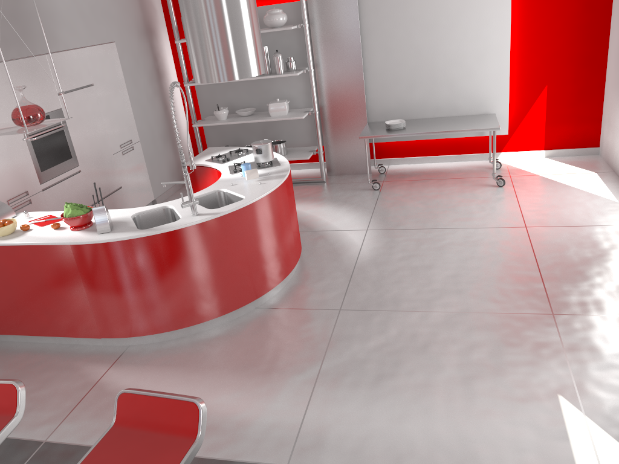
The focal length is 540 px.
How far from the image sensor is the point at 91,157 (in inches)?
226

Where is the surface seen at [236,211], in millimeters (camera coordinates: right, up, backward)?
(-529, 152, -3895)

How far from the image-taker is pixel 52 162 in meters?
5.18

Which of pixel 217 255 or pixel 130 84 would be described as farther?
pixel 130 84

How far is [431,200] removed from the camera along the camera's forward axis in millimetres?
5932

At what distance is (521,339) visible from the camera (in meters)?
3.49

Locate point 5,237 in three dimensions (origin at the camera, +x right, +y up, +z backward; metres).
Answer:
(-2.22, -0.04, -3.90)

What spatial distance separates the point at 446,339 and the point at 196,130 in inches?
187

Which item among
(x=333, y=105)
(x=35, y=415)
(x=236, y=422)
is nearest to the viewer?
(x=236, y=422)

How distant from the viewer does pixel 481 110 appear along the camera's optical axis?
650cm

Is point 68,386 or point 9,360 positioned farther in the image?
point 9,360

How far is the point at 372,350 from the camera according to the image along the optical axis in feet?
11.7

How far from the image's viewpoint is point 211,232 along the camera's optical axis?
3806 millimetres

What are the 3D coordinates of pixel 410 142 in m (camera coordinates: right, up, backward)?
(1.35, 1.19, -7.17)

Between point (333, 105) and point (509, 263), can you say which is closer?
point (509, 263)

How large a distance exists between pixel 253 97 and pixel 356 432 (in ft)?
17.0

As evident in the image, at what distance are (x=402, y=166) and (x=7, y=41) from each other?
4713 millimetres

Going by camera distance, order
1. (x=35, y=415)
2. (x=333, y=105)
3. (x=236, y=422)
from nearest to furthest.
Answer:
(x=236, y=422) → (x=35, y=415) → (x=333, y=105)

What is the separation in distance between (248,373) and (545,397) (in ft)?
5.89

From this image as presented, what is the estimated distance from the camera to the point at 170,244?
3.70m

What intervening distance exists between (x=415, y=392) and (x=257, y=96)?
497 cm

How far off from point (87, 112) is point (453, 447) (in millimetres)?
4887

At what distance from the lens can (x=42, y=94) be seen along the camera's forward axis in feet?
16.6
